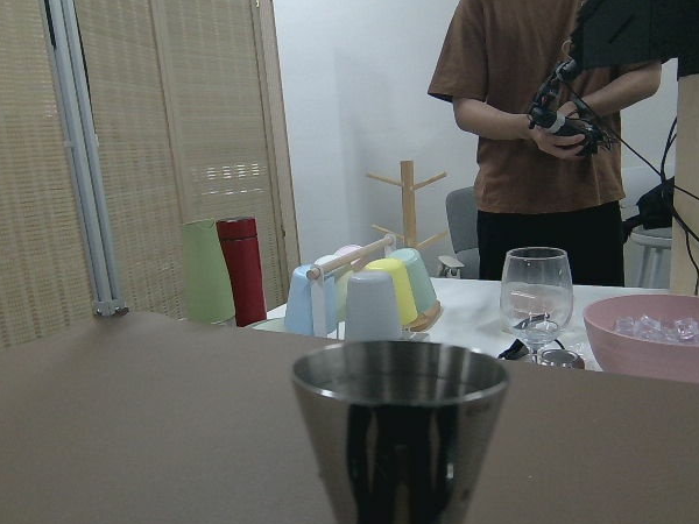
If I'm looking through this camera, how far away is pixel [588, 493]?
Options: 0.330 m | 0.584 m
0.330 m
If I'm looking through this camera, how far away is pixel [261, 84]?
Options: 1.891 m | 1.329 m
1.891 m
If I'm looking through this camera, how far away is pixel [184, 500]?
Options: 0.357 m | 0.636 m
0.357 m
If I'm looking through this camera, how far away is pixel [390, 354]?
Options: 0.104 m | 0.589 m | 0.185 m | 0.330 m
0.185 m
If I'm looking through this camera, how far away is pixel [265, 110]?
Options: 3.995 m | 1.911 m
1.911 m
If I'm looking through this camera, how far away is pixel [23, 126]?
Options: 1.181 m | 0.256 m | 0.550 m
1.181 m
